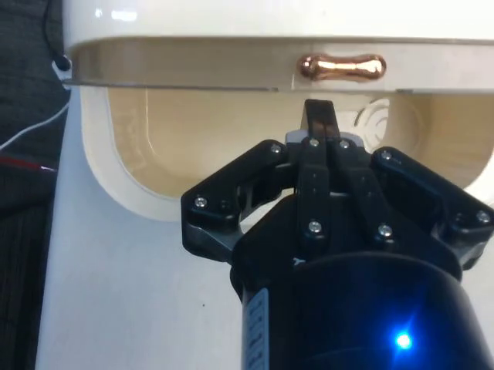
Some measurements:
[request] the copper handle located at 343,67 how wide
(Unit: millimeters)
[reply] 11 mm
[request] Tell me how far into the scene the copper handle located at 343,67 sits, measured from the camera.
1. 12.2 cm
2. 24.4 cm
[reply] 2
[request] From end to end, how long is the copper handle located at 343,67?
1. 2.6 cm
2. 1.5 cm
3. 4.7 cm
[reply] 3
